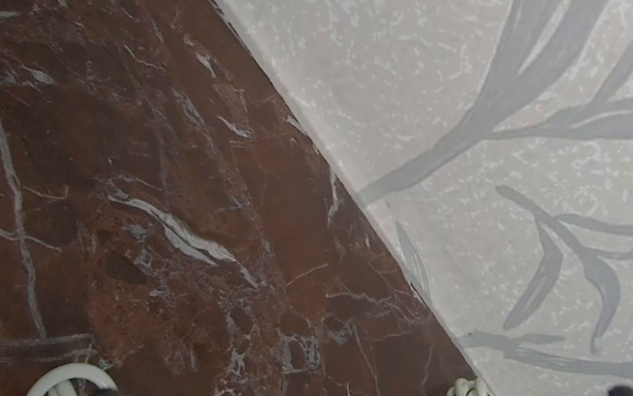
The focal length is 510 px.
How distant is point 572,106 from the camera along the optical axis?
44.7cm

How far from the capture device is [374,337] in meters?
0.482

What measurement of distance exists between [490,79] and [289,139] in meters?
0.200

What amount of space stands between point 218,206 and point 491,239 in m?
0.301

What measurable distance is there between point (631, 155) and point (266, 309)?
349 mm

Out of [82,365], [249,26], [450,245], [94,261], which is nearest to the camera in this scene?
[82,365]

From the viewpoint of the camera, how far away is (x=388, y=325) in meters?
0.504

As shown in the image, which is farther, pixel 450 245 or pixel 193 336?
pixel 450 245

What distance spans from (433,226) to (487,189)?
0.247 feet

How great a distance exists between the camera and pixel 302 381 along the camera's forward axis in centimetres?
40.2

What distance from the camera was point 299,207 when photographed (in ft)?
1.546

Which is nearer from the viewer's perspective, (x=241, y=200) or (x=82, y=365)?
(x=82, y=365)

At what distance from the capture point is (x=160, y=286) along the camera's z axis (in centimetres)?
34.5

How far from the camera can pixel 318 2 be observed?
490 mm

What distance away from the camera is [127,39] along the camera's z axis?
0.395m

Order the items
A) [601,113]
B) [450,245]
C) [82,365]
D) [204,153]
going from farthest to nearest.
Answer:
[450,245]
[601,113]
[204,153]
[82,365]

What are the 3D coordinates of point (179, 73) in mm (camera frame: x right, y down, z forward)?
(-111, -97, 421)

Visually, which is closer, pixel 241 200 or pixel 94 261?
pixel 94 261

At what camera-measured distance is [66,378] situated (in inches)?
10.86

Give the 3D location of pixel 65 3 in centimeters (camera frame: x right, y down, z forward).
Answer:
(-17.6, -13.0, 36.5)

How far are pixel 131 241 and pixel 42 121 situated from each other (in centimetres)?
8.6

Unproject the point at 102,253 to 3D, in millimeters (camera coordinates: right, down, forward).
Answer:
(-126, 28, 324)

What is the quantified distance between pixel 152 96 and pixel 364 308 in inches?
10.03
